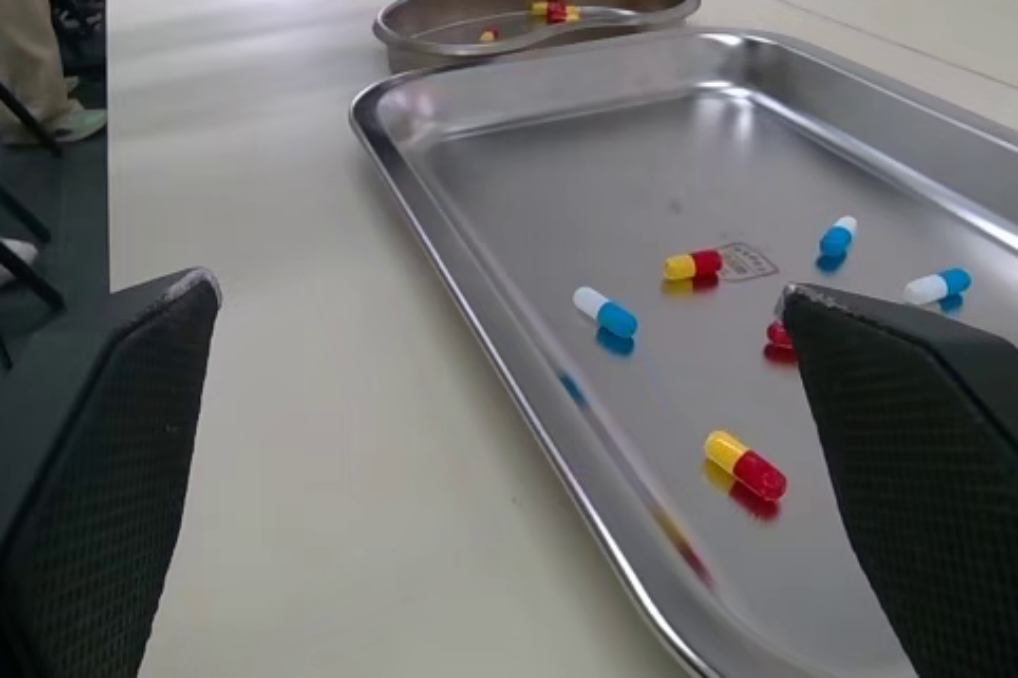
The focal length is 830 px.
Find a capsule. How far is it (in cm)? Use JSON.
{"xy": [750, 469], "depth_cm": 18.4}
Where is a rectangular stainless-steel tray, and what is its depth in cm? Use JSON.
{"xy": [550, 174], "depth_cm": 32.6}
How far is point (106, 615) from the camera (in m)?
0.07
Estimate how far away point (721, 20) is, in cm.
48.1
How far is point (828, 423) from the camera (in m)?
0.09
